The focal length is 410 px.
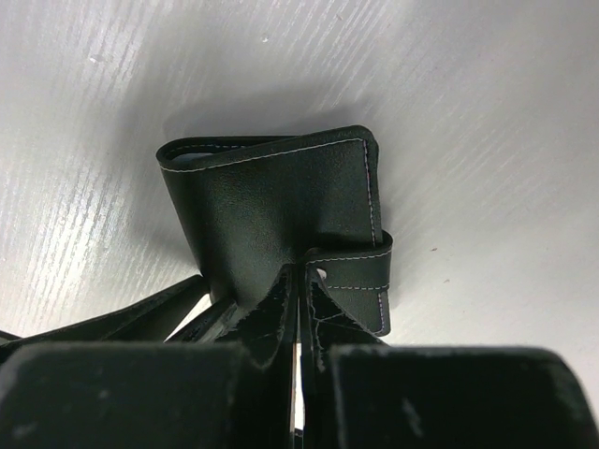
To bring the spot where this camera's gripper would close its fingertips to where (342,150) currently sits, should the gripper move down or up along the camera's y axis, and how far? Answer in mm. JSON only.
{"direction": "up", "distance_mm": 42}

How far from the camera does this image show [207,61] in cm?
13.0

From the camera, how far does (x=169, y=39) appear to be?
0.126 m

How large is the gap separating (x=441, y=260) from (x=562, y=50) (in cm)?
9.0

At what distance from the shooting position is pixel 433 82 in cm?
13.0

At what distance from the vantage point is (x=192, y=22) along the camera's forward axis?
0.403 ft

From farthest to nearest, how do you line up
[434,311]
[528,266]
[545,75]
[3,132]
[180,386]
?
[434,311]
[528,266]
[3,132]
[545,75]
[180,386]

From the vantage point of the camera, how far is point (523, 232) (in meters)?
0.165

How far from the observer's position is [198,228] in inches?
6.19

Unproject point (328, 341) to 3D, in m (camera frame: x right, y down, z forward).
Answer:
(0.006, 0.023, 0.078)

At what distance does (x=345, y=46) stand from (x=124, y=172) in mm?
95

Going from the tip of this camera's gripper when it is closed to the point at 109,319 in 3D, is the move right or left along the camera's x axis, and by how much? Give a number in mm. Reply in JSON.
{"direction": "left", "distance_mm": 66}

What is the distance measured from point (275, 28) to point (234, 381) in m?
0.114

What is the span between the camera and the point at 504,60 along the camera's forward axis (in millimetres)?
125

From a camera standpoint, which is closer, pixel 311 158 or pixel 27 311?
pixel 311 158

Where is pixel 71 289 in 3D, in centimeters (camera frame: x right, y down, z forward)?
(-11.3, 3.2, 20.0)

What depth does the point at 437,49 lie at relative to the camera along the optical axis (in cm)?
12.4

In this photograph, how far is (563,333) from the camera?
0.202 m

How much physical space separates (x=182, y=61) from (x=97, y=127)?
4.2cm

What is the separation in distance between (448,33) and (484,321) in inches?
5.51

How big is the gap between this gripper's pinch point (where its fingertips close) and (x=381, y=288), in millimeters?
39

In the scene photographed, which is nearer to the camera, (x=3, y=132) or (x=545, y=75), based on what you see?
(x=545, y=75)

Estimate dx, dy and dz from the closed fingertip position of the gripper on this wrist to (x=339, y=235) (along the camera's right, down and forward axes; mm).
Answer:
(16, -13, 5)

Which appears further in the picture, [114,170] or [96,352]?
[114,170]

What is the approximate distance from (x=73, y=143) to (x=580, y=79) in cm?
17.5

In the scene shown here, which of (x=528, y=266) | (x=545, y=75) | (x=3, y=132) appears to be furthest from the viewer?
(x=528, y=266)

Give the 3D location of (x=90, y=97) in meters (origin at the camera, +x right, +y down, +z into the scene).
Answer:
(-0.072, -0.044, 0.139)
